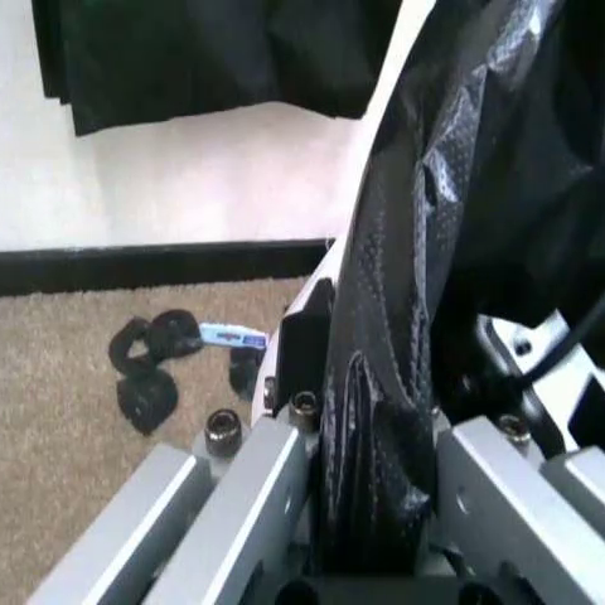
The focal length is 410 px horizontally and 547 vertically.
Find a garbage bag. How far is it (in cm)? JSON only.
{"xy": [130, 62], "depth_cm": 32.7}
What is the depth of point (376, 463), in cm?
8.2
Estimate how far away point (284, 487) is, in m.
0.079
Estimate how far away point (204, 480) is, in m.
0.083
